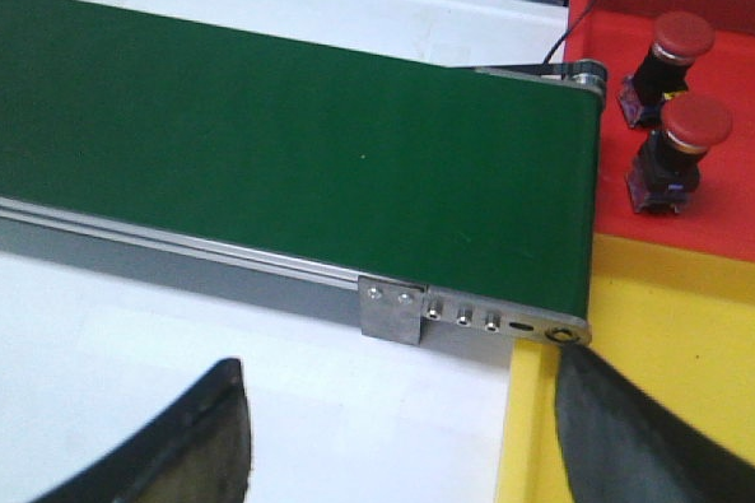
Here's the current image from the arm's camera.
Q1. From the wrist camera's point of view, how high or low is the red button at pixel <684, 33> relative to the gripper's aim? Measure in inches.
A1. 2 up

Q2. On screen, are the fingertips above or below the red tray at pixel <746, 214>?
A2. below

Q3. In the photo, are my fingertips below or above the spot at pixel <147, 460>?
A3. above

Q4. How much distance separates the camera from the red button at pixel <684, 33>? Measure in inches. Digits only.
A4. 15

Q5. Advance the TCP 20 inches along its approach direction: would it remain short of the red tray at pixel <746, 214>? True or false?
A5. false

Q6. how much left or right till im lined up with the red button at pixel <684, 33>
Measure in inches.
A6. 7 right

